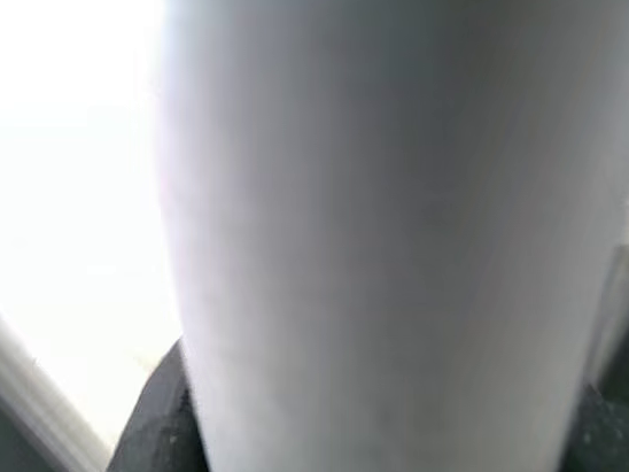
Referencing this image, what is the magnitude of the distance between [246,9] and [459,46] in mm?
17

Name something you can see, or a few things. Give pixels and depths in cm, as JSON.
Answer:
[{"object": "leg", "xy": [400, 230], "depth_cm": 4.1}]

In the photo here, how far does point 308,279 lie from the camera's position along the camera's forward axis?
0.141ft

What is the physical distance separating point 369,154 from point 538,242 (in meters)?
0.02

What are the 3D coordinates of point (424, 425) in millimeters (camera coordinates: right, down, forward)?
(12, 20, 50)

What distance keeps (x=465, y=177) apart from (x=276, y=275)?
0.062 feet

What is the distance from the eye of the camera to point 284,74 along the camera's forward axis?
0.04 m

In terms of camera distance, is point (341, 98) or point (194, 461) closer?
point (341, 98)

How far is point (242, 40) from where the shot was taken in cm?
3.8

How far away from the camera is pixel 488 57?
0.121ft

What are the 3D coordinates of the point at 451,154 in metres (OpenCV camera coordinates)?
(0.011, -0.007, 0.039)

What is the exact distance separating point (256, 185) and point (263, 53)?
11 mm

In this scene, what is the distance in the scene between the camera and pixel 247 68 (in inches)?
1.51

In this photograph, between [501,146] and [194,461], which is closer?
[501,146]

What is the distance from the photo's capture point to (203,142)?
0.139 feet

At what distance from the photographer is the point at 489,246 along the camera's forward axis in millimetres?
42

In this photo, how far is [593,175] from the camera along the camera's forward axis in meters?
0.04
